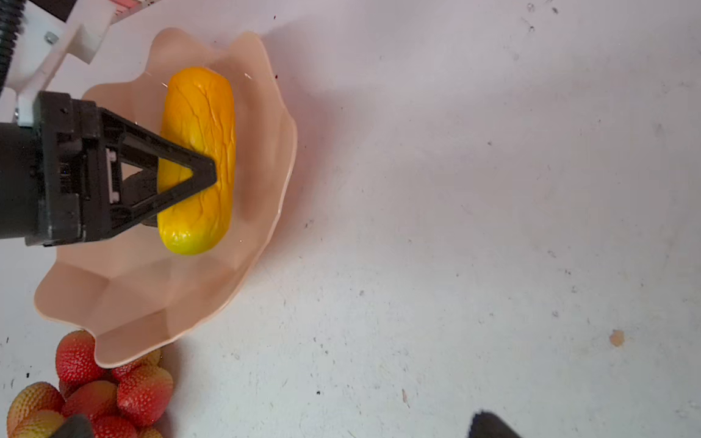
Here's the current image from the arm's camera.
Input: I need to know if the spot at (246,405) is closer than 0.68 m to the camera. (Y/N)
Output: Y
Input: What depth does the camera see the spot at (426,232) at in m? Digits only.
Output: 0.283
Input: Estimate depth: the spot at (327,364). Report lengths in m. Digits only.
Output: 0.277
